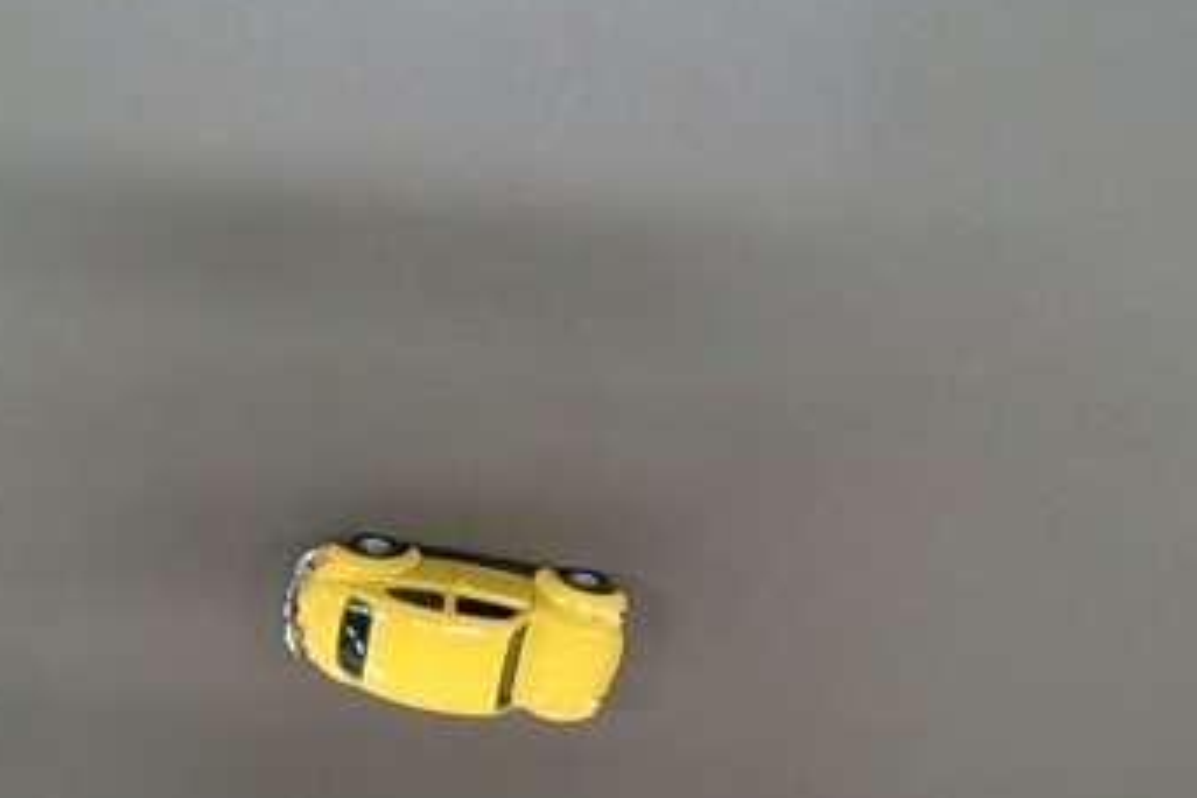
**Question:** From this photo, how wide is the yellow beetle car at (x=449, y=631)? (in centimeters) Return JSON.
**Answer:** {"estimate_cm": 5}

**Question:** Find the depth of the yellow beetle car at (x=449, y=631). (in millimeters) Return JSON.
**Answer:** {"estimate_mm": 414}

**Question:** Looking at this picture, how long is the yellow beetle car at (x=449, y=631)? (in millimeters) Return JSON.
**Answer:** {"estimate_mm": 109}

